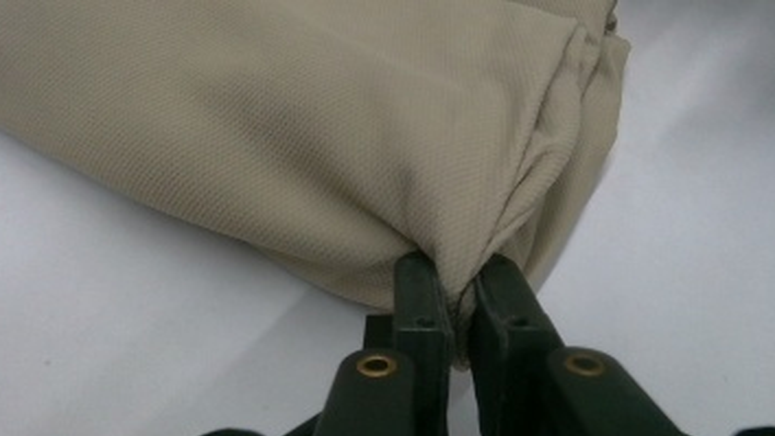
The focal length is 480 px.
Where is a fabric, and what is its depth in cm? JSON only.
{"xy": [357, 132], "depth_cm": 9.9}
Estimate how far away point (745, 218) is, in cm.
15.1
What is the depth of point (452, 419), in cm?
11.5
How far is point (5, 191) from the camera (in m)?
0.132
